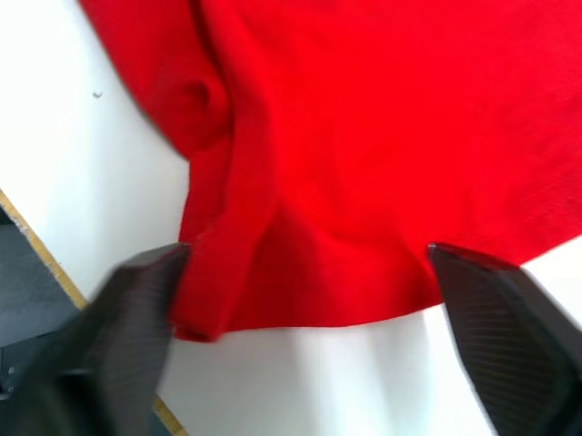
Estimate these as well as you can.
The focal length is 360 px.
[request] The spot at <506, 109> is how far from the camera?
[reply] 12.8 cm
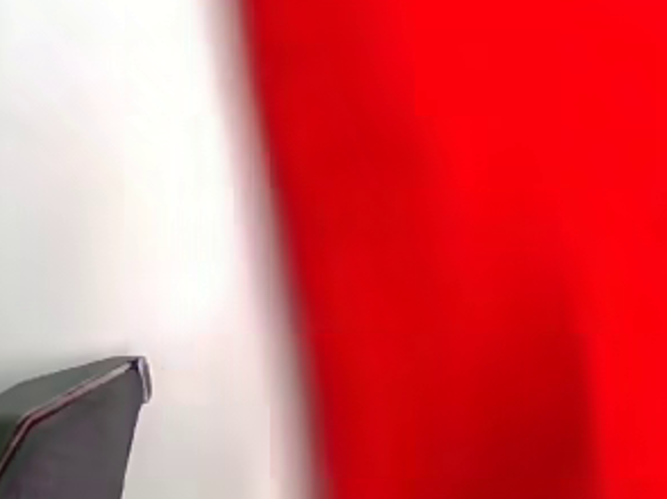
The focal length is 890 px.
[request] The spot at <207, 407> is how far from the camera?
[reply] 10.3 cm
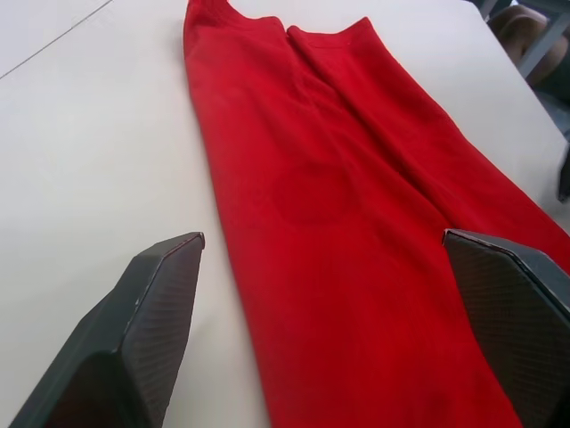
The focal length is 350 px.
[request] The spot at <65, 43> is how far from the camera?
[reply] 23.9 cm
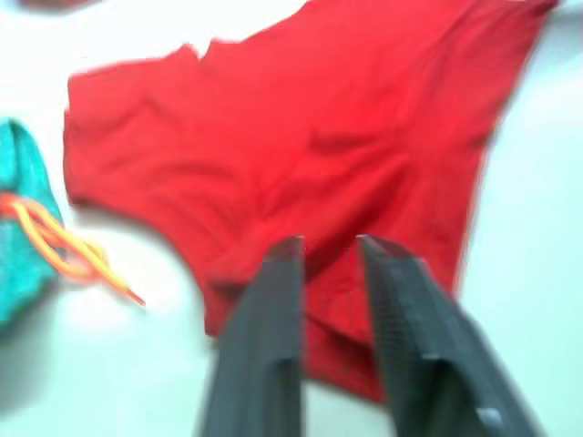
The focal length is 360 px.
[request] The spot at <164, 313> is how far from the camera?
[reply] 16.4 cm
